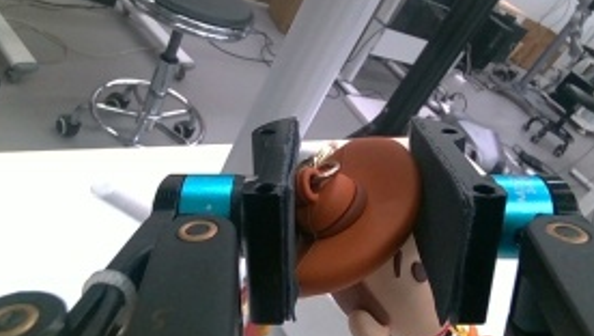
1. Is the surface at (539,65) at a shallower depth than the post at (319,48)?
no
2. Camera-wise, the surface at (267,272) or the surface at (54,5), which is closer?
Should be the surface at (267,272).
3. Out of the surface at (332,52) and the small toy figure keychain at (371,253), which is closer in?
That would be the small toy figure keychain at (371,253).
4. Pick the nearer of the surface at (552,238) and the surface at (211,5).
The surface at (552,238) is nearer.
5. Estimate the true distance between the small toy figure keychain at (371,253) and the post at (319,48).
Just about 67 mm.
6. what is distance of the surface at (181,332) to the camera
Somewhere near 56 mm.
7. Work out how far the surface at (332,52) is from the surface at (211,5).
Estimated: 1017 mm.
